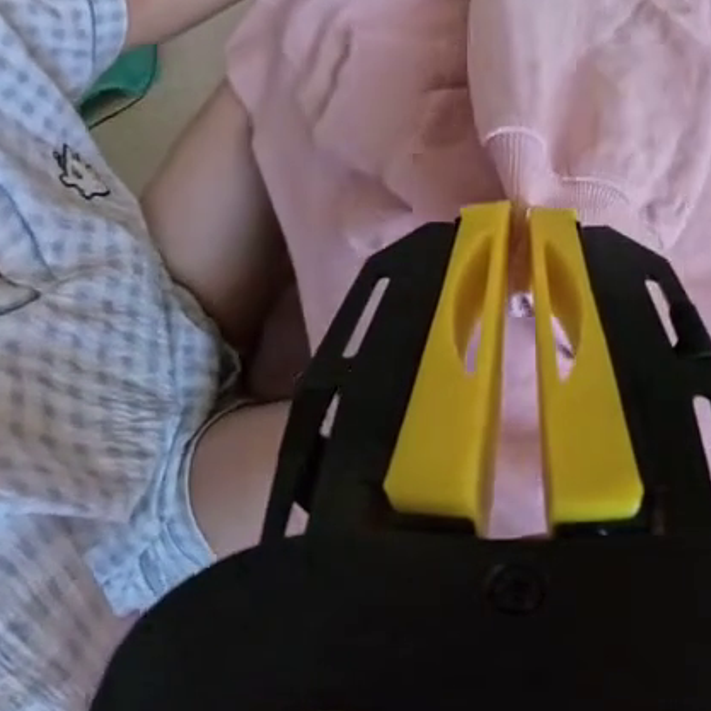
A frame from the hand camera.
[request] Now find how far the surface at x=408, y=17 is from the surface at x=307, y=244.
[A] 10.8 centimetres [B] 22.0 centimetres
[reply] [B] 22.0 centimetres
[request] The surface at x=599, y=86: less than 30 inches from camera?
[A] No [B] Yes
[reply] [B] Yes
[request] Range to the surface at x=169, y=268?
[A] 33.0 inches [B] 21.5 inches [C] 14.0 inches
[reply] [B] 21.5 inches
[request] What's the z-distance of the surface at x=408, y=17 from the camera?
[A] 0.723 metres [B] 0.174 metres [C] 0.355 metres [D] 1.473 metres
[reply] [C] 0.355 metres
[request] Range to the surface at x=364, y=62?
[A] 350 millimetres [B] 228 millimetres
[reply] [A] 350 millimetres
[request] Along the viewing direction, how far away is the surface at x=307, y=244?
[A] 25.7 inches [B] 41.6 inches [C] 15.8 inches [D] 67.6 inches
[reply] [C] 15.8 inches
